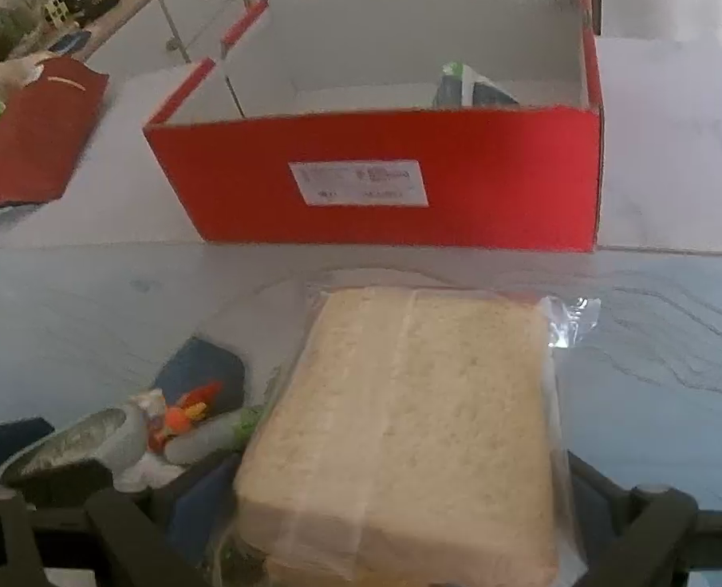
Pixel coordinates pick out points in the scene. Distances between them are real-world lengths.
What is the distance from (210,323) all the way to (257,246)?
0.226 ft

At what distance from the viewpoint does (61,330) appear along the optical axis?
0.42 meters

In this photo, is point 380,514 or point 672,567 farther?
point 380,514

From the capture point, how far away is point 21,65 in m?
0.75

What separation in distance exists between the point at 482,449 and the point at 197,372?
0.867 feet

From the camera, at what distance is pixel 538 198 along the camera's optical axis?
315 mm

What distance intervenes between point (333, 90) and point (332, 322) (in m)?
0.42

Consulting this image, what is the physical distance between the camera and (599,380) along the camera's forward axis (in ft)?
0.94

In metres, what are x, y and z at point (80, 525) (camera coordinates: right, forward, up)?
(-0.044, 0.080, -0.035)

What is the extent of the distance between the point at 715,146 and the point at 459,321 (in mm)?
341

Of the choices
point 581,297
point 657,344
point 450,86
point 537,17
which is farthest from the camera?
point 537,17

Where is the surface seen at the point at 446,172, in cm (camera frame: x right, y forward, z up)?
(4.6, 31.8, 6.6)

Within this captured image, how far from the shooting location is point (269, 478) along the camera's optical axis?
0.12m

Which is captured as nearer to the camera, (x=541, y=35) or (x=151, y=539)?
(x=151, y=539)

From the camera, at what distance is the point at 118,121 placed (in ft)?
2.06

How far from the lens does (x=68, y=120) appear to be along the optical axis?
0.61 m

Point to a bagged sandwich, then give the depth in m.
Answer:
(416, 428), 0.130 m

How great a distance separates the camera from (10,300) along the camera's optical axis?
0.46 m
